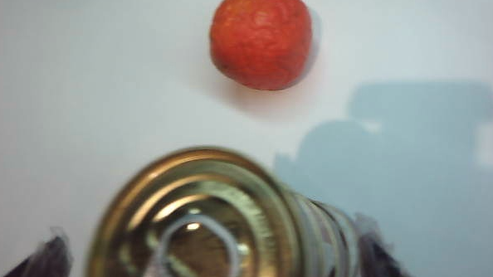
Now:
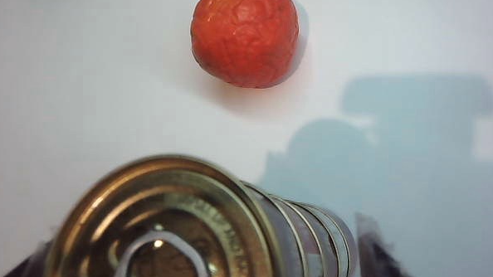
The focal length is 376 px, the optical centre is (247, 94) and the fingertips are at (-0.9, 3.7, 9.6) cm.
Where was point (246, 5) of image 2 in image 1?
[263, 10]
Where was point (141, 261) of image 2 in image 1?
[179, 241]
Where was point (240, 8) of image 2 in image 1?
[258, 14]
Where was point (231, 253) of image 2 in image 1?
[260, 234]
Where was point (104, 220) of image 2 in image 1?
[144, 204]
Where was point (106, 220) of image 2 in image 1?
[146, 204]
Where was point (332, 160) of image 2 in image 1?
[340, 161]
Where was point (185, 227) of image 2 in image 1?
[219, 211]
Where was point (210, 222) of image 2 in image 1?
[241, 207]
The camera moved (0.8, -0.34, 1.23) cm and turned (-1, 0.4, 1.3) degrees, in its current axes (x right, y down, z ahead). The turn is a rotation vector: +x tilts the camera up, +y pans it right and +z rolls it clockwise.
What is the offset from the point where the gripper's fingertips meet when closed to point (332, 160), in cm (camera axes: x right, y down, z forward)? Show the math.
Match in image 1: (340, 161)
Lens distortion: small
Without the rotation = (340, 161) rotated by (1, -0.4, -1.3) degrees = (338, 152)
Disparity in y = 152 − 160 = -8 px, too small to triangulate
Depth ≈ 24.7 cm
Right of the camera = (x − centre x) × depth ÷ focal length = (332 − 247) × 24.7 ÷ 376 = 5.6 cm
Down from the camera = (y − centre y) × depth ÷ focal length = (160 − 94) × 24.7 ÷ 376 = 4.3 cm
From the fingertips = (right, down, depth) − fingertips = (5.6, 4.3, 24.7) − (-0.9, 3.7, 9.6) = (6.5, 0.6, 15.1) cm
Would the fingertips close on that exact spot? no
